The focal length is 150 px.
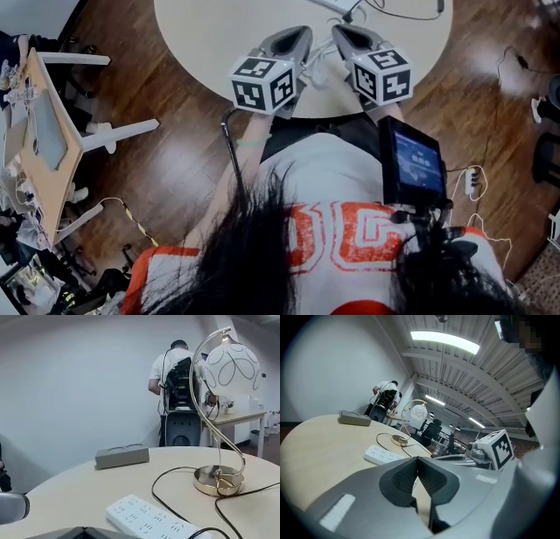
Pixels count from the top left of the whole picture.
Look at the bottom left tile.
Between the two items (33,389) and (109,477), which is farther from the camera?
(33,389)

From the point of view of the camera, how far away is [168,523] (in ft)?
0.796

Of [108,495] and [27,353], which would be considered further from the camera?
[27,353]

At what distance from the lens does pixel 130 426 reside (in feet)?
6.680

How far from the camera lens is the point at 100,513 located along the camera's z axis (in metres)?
0.314

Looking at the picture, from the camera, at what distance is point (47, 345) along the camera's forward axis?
1.613 metres

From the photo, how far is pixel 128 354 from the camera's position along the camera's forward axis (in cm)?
202.2

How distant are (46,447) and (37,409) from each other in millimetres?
513

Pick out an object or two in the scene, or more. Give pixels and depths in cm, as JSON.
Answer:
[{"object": "lamp", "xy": [218, 478], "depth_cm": 39.7}, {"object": "flat grey box", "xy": [123, 455], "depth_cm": 61.4}]

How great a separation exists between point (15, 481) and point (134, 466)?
1.898 m

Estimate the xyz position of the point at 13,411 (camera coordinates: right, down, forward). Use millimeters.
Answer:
(-1551, -295, 1426)

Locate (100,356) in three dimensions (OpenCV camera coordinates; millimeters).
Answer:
(-462, -959, 1880)

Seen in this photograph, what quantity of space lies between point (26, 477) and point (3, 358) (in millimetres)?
1699

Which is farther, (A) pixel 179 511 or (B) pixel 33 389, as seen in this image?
(B) pixel 33 389

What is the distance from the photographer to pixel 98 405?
1.872 meters

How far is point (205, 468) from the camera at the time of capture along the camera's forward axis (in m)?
0.462

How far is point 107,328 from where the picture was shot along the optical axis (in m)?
1.916

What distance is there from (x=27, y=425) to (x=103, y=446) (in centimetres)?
105.9
